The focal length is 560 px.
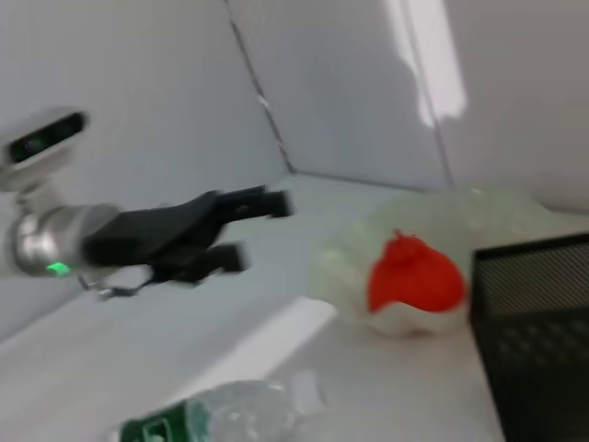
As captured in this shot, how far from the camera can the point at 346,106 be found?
2.579 ft

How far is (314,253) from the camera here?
0.702 metres

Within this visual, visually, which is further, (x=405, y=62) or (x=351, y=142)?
(x=351, y=142)

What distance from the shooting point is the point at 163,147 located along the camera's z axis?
91.5 centimetres

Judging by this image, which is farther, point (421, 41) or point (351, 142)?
point (351, 142)

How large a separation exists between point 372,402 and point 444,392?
0.055m

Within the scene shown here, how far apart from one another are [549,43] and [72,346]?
0.643 m

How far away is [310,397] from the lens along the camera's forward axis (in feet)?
1.414

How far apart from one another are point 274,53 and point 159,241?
566 mm

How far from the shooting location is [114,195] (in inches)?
35.17

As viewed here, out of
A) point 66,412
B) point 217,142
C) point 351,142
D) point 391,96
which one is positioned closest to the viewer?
point 66,412

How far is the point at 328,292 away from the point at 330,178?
42.8 centimetres

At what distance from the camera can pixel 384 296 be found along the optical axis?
0.476 m

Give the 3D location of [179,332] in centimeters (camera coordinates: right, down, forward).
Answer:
(-14.2, 12.9, 65.1)

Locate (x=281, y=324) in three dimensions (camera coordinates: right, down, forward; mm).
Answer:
(-20, 107, 581)

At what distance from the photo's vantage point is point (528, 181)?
591 mm

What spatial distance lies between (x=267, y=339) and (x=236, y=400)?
0.146 meters

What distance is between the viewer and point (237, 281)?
2.338ft

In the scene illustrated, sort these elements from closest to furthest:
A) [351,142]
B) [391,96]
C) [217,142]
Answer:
[391,96] < [351,142] < [217,142]

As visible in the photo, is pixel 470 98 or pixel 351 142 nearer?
pixel 470 98

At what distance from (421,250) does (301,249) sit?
0.879ft

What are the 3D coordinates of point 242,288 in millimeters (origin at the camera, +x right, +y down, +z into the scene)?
(-72, 82, 689)

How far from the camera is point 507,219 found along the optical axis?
1.729 ft
